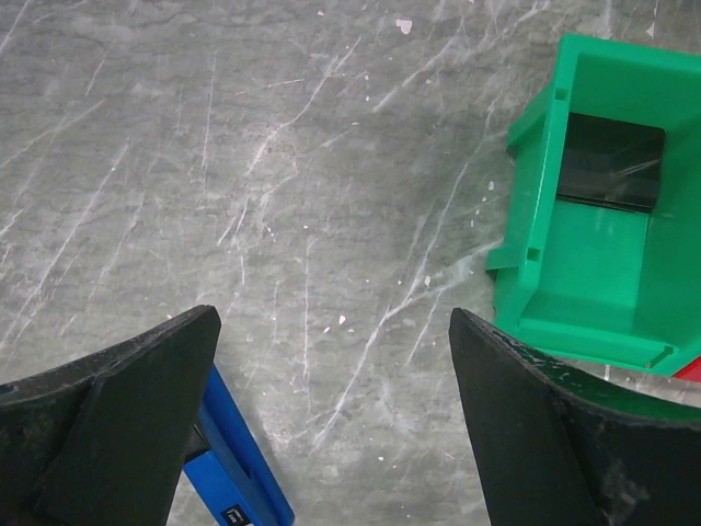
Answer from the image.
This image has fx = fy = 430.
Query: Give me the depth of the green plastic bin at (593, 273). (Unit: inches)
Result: About 12.0 in from the camera.
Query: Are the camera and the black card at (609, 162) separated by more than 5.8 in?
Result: Yep
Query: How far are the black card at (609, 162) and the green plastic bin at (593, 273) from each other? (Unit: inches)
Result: Looks like 3.1 in.
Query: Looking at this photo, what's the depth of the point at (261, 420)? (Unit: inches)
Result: The point at (261, 420) sits about 12.1 in away.
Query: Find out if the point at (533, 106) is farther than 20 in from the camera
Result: Nope
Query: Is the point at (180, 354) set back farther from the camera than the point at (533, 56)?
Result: Nope
